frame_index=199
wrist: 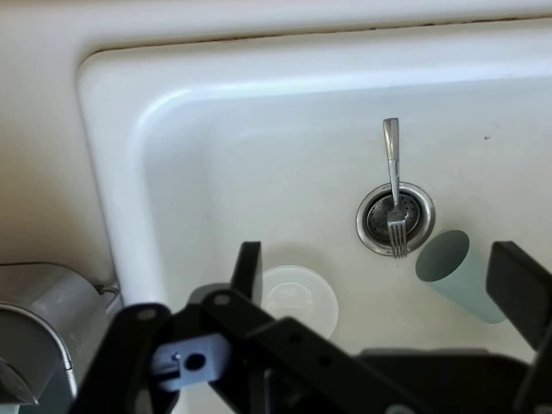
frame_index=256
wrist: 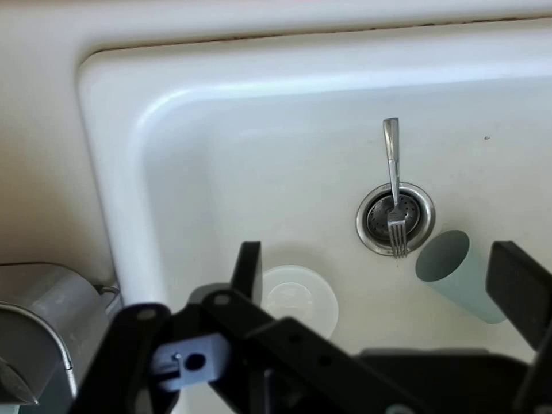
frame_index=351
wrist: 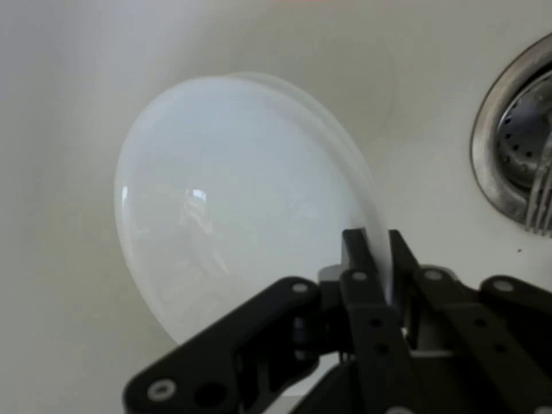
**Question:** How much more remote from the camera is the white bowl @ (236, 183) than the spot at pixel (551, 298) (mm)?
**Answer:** 87 millimetres.

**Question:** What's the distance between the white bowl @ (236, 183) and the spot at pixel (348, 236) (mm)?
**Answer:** 63 millimetres.

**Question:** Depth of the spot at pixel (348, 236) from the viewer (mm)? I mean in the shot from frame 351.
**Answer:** 160 millimetres.

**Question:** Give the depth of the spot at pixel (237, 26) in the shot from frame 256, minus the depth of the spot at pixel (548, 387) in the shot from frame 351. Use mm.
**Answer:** 288 millimetres.

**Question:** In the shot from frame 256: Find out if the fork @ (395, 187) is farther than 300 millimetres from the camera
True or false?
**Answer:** True.

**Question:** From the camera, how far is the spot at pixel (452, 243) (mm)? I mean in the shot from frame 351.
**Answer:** 233 millimetres.

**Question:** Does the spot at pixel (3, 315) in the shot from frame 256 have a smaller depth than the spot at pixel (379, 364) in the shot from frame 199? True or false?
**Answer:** False.

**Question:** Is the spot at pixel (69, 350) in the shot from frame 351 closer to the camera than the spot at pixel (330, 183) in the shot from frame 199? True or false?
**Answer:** True.

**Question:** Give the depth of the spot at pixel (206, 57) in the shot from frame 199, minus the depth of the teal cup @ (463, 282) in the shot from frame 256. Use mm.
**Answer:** -164 millimetres.

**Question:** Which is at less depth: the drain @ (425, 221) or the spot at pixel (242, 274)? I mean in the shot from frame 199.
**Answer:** The spot at pixel (242, 274).

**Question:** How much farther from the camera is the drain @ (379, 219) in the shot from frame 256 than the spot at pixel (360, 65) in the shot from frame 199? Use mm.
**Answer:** 235 millimetres.

